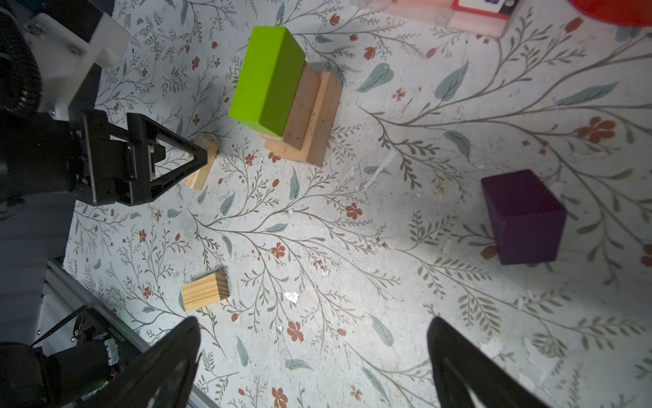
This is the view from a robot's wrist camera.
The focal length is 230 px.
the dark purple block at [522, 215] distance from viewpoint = 0.132 m
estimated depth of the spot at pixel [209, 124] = 0.300 m
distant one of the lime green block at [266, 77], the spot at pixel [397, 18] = the spot at pixel [397, 18]
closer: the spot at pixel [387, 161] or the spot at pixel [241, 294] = the spot at pixel [387, 161]
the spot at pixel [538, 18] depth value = 0.159 m
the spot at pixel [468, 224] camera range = 0.168 m
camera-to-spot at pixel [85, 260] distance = 0.415 m
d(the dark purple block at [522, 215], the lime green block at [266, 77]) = 0.174 m
